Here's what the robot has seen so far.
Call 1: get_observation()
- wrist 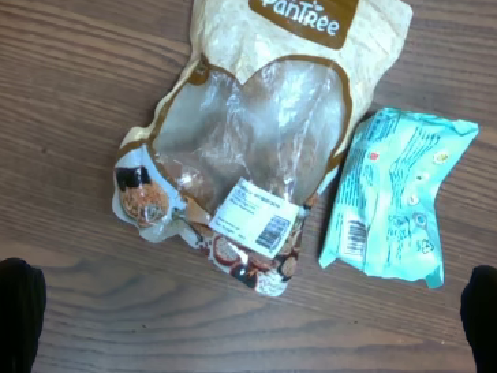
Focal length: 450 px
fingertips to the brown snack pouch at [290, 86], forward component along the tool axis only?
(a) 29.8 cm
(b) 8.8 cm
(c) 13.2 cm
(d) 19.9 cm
d
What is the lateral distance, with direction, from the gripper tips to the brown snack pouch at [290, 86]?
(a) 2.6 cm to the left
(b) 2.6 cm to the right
b
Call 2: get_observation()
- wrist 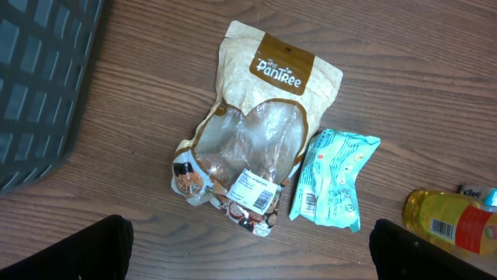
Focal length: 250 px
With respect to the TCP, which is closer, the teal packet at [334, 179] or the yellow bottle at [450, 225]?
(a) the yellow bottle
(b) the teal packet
b
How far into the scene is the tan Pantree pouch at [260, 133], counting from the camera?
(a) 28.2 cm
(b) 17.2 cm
a
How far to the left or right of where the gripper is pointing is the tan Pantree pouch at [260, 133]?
1.3 cm to the right
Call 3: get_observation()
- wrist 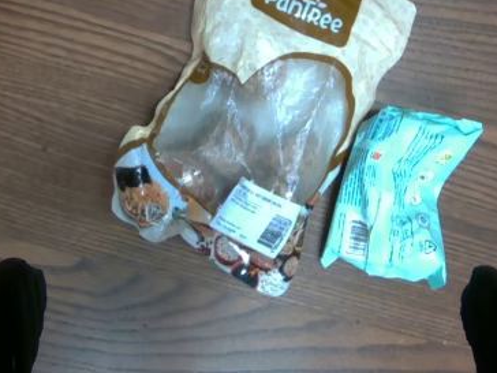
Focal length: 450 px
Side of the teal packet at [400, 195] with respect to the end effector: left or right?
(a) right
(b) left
a
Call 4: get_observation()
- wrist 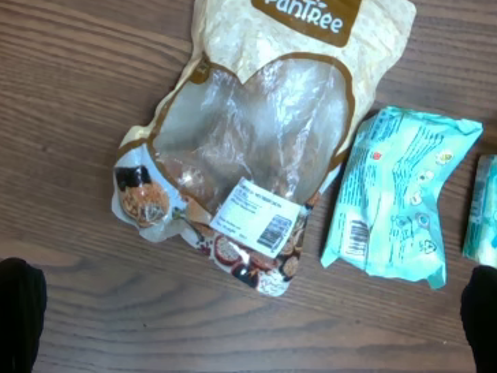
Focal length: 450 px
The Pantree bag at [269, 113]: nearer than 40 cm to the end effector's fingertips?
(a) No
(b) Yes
b
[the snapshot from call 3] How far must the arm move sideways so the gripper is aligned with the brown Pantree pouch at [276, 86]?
1.7 cm to the right
